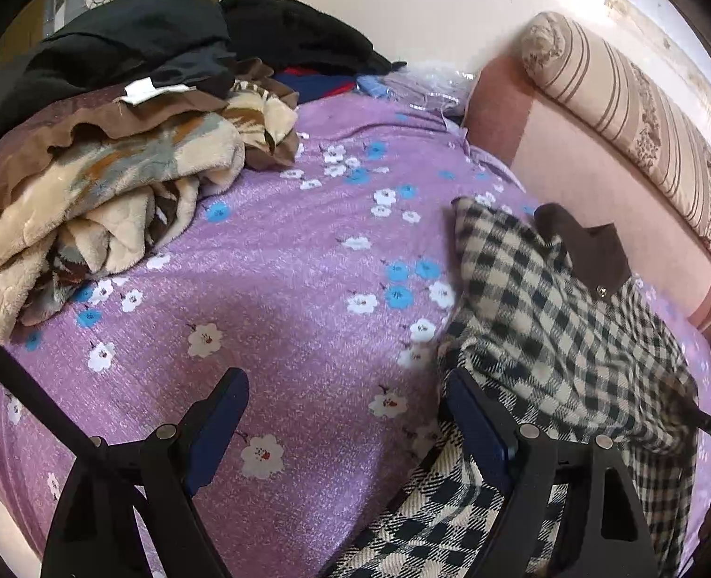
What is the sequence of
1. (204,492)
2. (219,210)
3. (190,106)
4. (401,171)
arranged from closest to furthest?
(204,492), (190,106), (219,210), (401,171)

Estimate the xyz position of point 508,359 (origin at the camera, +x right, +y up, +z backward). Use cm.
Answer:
(10.1, -4.5, -16.7)

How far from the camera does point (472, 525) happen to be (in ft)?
0.386

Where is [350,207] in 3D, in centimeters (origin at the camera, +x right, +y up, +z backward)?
(-0.4, 7.8, -27.1)

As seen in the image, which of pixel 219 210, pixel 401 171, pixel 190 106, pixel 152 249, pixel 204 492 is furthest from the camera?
pixel 401 171

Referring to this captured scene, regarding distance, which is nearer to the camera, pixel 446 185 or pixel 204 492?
pixel 204 492

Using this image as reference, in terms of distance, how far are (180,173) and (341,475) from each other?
0.226 m

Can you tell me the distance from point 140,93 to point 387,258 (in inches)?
9.31

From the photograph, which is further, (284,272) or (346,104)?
(346,104)

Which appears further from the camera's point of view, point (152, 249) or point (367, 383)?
point (152, 249)

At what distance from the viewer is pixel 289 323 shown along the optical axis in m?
0.188

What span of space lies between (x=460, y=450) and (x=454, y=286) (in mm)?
149

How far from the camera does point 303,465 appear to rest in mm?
136

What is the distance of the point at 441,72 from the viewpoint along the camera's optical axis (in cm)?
50.8

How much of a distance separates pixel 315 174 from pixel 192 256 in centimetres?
16.1

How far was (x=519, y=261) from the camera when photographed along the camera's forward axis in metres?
0.216

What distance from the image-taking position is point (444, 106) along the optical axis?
437mm

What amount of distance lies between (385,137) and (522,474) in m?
0.384

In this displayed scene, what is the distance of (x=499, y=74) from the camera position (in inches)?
14.91

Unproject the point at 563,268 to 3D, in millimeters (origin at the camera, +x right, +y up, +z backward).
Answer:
(238, 24, -268)

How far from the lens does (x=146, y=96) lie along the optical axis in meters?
0.114

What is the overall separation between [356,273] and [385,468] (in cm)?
14.2

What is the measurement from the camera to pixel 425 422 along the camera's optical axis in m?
0.163
